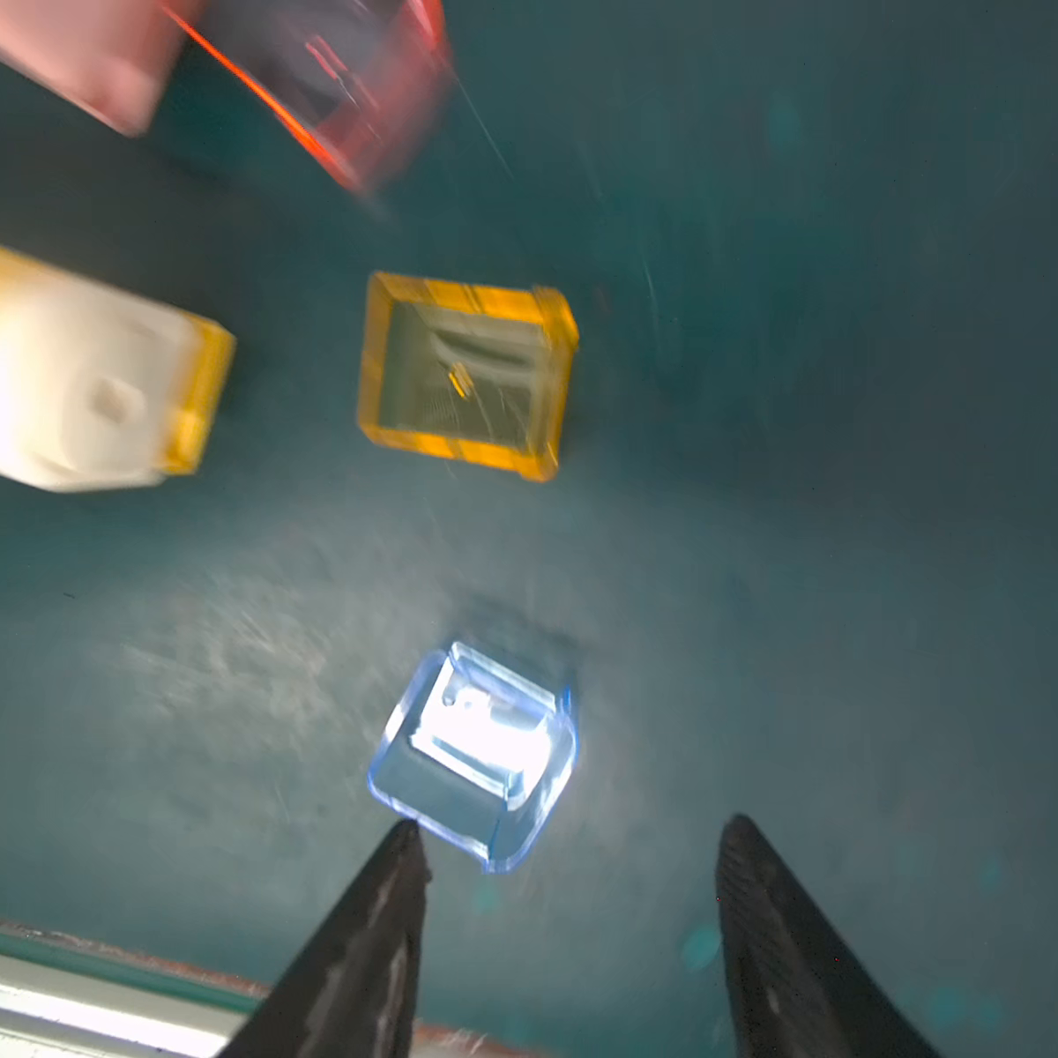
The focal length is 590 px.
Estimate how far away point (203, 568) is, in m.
0.21
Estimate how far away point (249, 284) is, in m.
0.21
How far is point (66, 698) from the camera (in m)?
0.22
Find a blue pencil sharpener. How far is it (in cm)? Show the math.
Location: (475, 758)
Endpoints: (394, 709), (557, 797)
Size in pixels = √((557 − 394)² + (797 − 709)²) = 185 px
Real size ≈ 6.9 cm
Distance from the camera = focal length × real size ÷ size in pixels = 590 × 6.9 ÷ 185 = 22.0 cm
